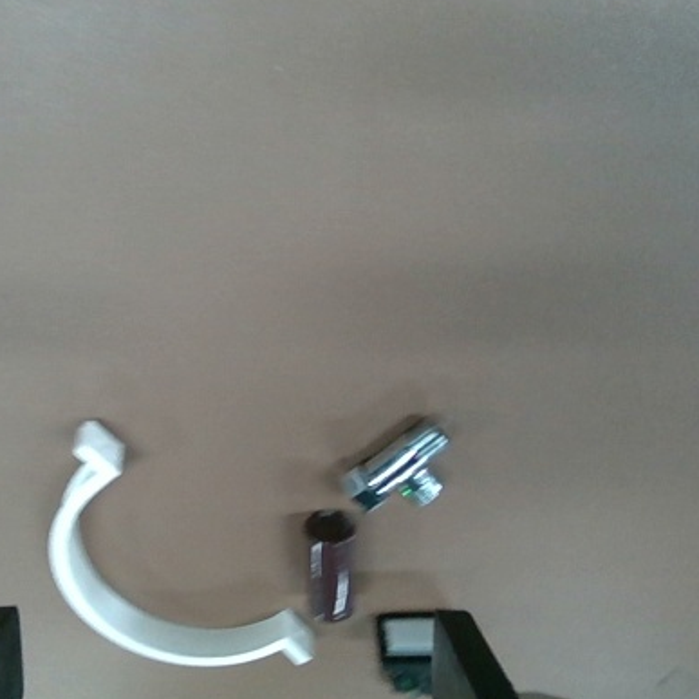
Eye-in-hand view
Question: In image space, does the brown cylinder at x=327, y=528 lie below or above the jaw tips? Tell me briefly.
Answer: In the camera image, the brown cylinder at x=327, y=528 is above the jaw tips.

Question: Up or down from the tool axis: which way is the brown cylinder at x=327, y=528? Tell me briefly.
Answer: You'd move down.

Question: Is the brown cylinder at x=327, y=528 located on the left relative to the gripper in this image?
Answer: No

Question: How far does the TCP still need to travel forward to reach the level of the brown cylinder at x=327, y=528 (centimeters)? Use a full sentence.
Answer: The gripper's remaining advance to be level with the brown cylinder at x=327, y=528 is 22.6 centimeters.

